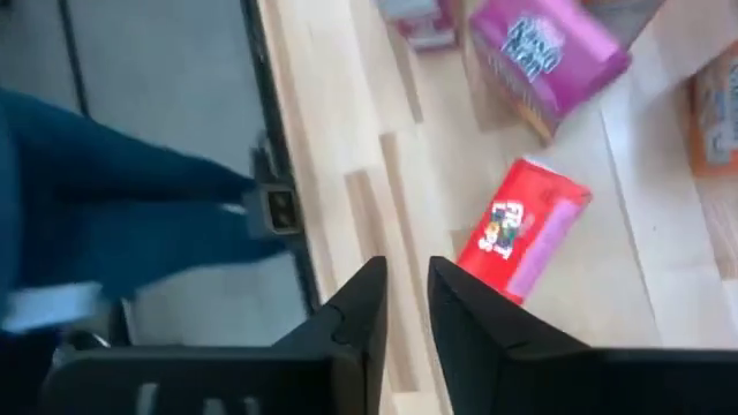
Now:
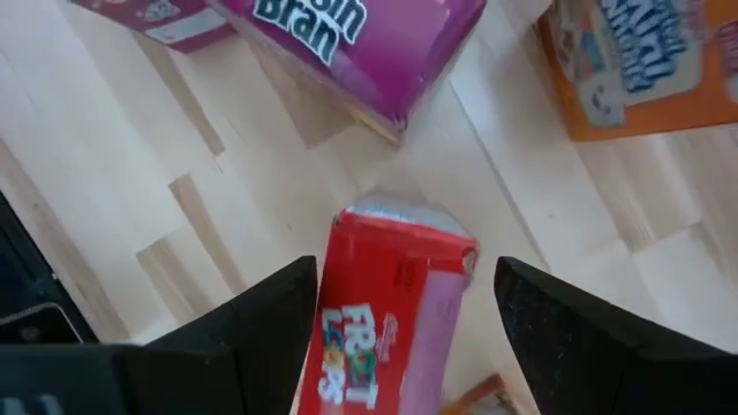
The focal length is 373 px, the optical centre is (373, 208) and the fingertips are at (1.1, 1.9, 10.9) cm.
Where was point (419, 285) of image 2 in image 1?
[552, 204]
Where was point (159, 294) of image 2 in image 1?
[350, 205]
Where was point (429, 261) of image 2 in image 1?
[561, 192]
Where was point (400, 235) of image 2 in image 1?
[549, 176]
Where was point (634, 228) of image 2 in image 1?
[731, 259]
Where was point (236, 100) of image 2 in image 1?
[441, 92]
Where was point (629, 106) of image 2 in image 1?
[733, 150]
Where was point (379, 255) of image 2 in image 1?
[535, 182]
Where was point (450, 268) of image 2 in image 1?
[572, 200]
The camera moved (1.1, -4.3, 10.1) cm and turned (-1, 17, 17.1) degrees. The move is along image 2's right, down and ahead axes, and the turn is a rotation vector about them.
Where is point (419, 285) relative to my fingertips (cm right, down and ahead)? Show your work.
Match in image 1: (552, 204)
Lens distortion: small
Without the rotation = (552, 204) rotated by (1, -17, -17.1) degrees = (422, 166)
Disparity in y = 166 - 285 = -119 px
Pixels from centre = 166 - 208 = -42 px
Depth = (focal length · move down - pixels from centre · move ahead) / disparity = (373 · (-4.3) - (-42) · 10.1) / (-119) = (-1603.9 - (-424.2)) / (-119) = -1179.7 / (-119) = 9.9 cm
Right of the camera = (x - centre x) · depth / focal length = (419 - 373) · 9.9 / 373 = 1.2 cm
Down from the camera = (y - centre y) · depth / focal length = (285 - 208) · 9.9 / 373 = 2.0 cm
From the fingertips = (right, down, depth) - fingertips = (1.2, 2.0, 9.9) - (1.1, 1.9, 10.9) = (0.1, 0.1, -1.0) cm
If I closed now, would that point be between the fingertips? yes
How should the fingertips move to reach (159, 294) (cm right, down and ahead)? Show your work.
Match in image 1: (350, 205)
Lens distortion: small
Without the rotation = (350, 205) rotated by (1, -17, -17.1) degrees = (234, 223)
Disparity in x = 234 - 159 = 75 px
Pixels from centre = 234 - 373 = -139 px
Depth = (focal length · move right - pixels from centre · move ahead) / disparity = (373 · 1.1 - (-139) · 10.1) / 75 = (410.3 - (-1403.9)) / 75 = 1814.2 / 75 = 24.2 cm
Right of the camera = (x - centre x) · depth / focal length = (159 - 373) · 24.2 / 373 = -13.9 cm
Down from the camera = (y - centre y) · depth / focal length = (294 - 208) · 24.2 / 373 = 5.6 cm
From the fingertips = (right, down, depth) - fingertips = (-13.9, 5.6, 24.2) - (1.1, 1.9, 10.9) = (-15.0, 3.7, 13.3) cm
If I closed now, would that point be between the fingertips? no
